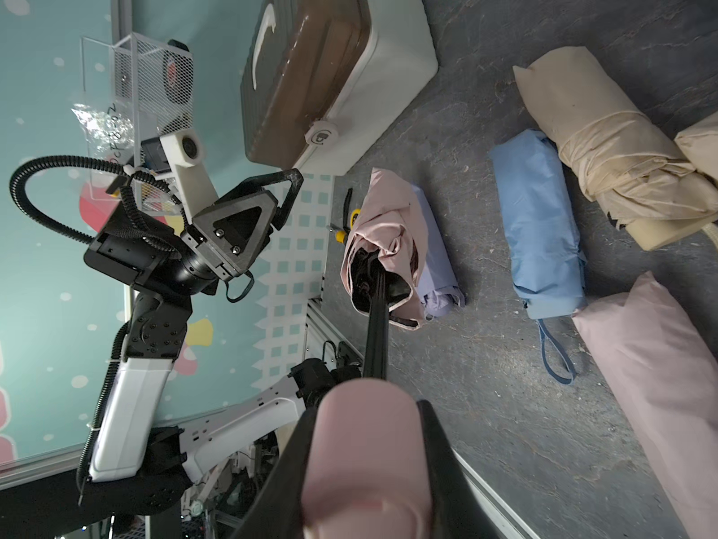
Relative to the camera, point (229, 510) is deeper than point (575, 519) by 28.9 in.
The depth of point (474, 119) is 16.0 in.
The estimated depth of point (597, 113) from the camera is 9.8 in.
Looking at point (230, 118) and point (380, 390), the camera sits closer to point (380, 390).
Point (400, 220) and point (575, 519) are 14.5 in apart.
